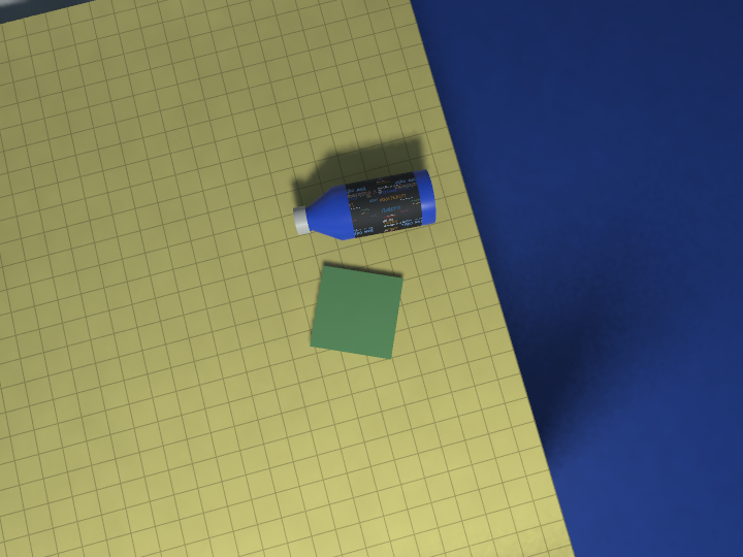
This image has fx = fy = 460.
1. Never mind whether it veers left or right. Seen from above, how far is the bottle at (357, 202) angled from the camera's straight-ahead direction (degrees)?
81 deg
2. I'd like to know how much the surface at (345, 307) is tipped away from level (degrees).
0 deg
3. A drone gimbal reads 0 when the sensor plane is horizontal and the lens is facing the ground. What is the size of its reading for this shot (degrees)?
6 deg
